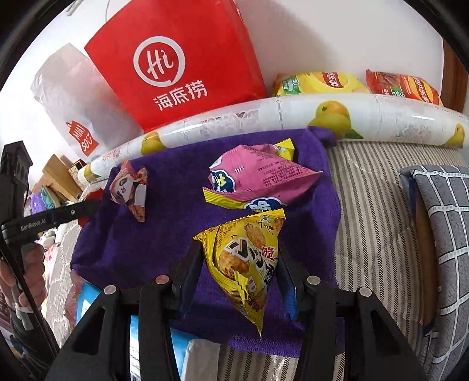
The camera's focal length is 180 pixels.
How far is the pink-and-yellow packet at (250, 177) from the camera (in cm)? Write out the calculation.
Real span ~ 8.4 cm
Opposite edges: (211, 183), (312, 170)
Apparent span = sqrt((312 - 211)**2 + (183 - 170)**2) = 102 px
Depth = focal length * real span / apparent span = 180 * 8.4 / 102 = 14.8 cm
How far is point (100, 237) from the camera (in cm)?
22.2
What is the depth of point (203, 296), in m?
0.144
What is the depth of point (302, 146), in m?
0.174
